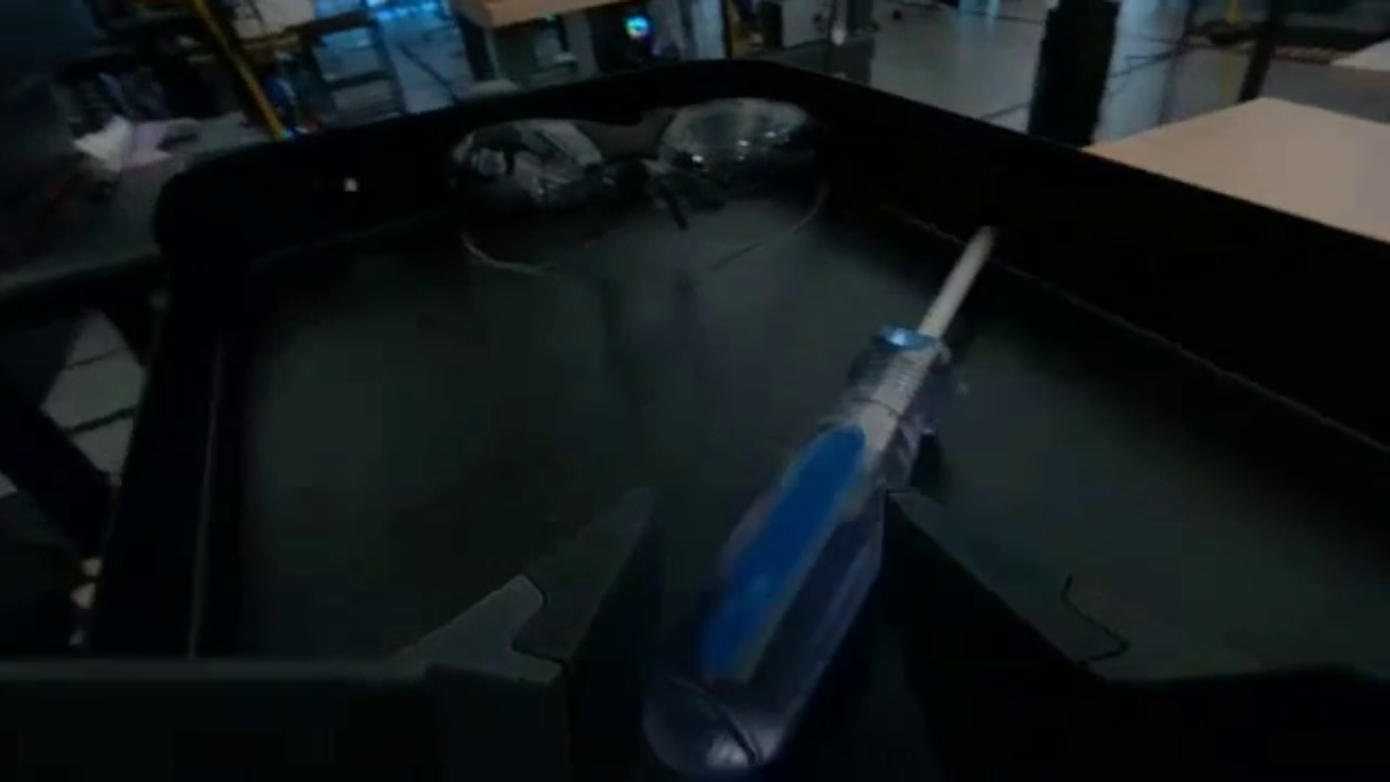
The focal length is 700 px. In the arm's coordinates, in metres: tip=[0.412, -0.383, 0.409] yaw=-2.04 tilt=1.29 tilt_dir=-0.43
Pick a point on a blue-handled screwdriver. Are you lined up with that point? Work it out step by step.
Blue-handled screwdriver: pixel (793, 552)
Going straight down, the gripper lands at: (770, 541)
Offset right in the image: about 0.004 m
Offset up in the image: about -0.003 m
Image right, in the arm's axes = (cos(yaw), sin(yaw)) = (cos(-2.04), sin(-2.04)) = (-0.452, -0.892)
Image up, in the arm's axes = (-sin(yaw), cos(yaw)) = (0.892, -0.452)
Move = offset right * image right + offset up * image up = 0.004 * (-0.452, -0.892) + (-0.003) * (0.892, -0.452) = (-0.004, -0.002) m
Target = tip + move = (0.412, -0.383) + (-0.004, -0.002) = (0.408, -0.385) m
Length of the move = sqrt((-0.004)^2 + (-0.002)^2) = 0.004 m
Lined up (within 0.02 m)? 0.004 < 0.02, so yes
